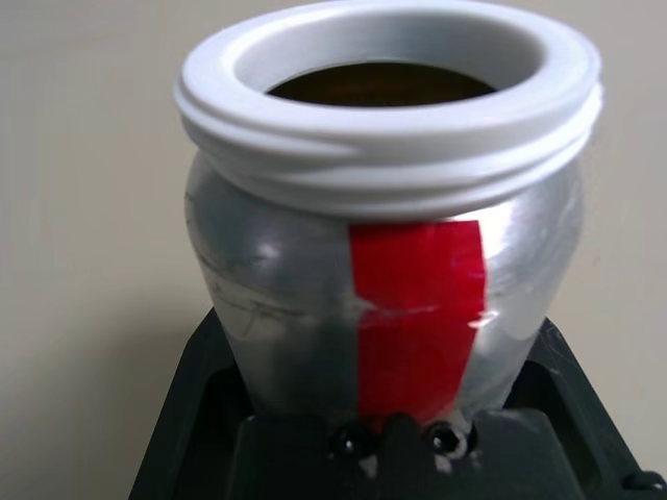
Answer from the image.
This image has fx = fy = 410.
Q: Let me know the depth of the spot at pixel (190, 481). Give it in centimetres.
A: Estimated at 6.9cm.
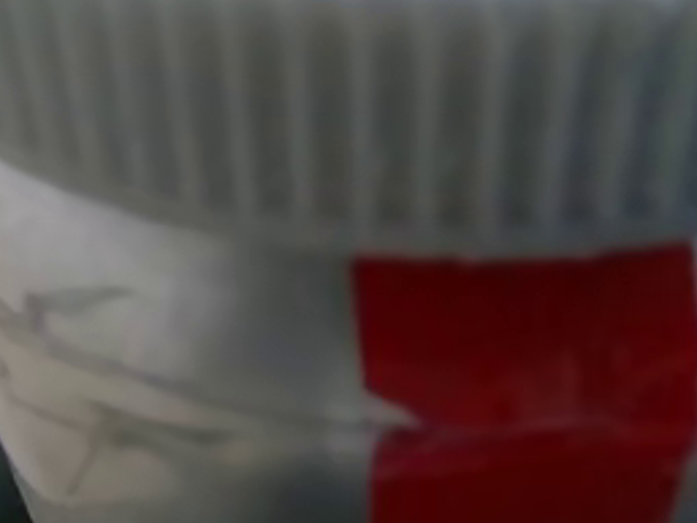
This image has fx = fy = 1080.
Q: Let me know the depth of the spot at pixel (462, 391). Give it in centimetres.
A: Estimated at 5.7cm.
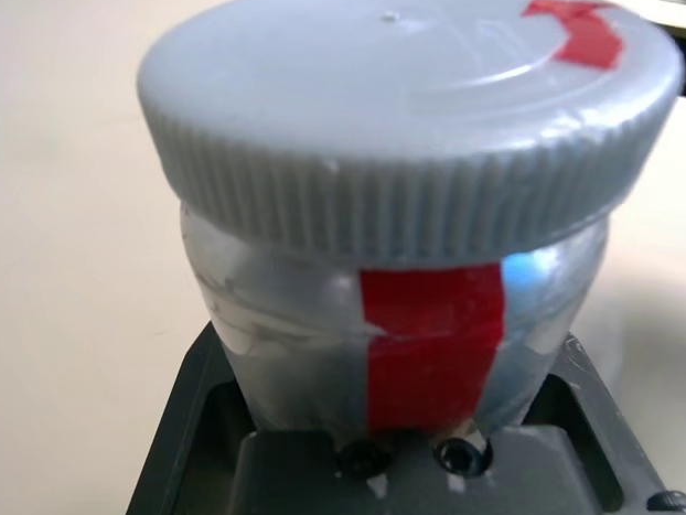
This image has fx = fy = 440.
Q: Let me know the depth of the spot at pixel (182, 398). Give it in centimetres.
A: Estimated at 7.9cm.
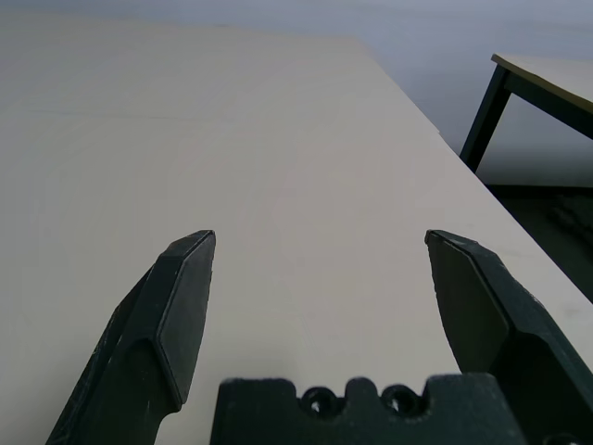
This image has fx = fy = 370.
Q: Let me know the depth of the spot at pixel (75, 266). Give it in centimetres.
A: Estimated at 25.2cm.
